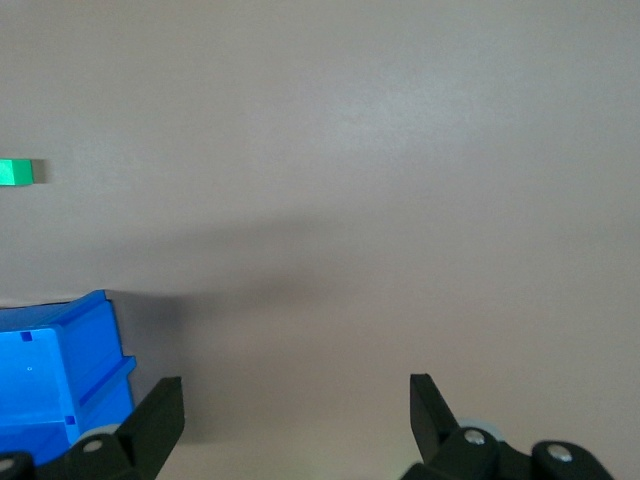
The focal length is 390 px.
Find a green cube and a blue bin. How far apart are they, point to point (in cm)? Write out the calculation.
Green cube: pixel (16, 172), depth: about 54.2 cm
Blue bin: pixel (65, 369), depth: about 47.5 cm
Gap across the image: about 28.1 cm
Depth gap = 54.2 - 47.5 = 6.7 cm
Distance = sqrt(gap across the image^2 + depth gap^2) = sqrt(28.1^2 + 6.7^2) = 28.9 cm
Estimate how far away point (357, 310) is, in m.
0.598
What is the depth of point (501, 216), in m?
0.559
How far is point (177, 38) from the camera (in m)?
0.526
